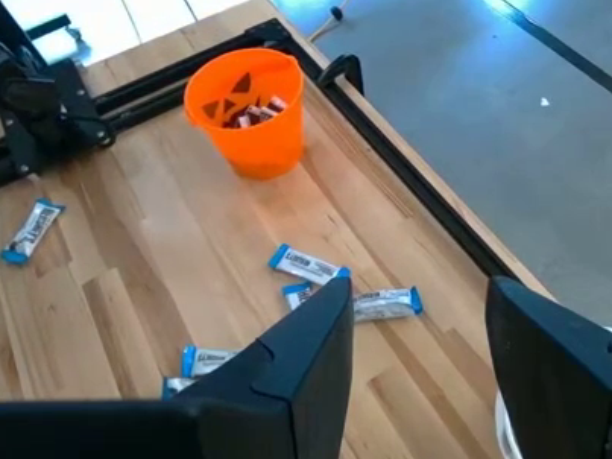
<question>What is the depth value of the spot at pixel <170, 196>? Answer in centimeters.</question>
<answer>70.0</answer>
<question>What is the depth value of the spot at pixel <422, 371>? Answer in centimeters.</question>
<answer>51.5</answer>
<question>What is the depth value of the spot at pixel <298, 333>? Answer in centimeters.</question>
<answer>7.8</answer>
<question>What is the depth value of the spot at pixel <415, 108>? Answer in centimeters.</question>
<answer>188.8</answer>
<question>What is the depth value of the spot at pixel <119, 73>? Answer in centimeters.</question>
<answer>85.1</answer>
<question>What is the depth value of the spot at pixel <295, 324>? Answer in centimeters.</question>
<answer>8.2</answer>
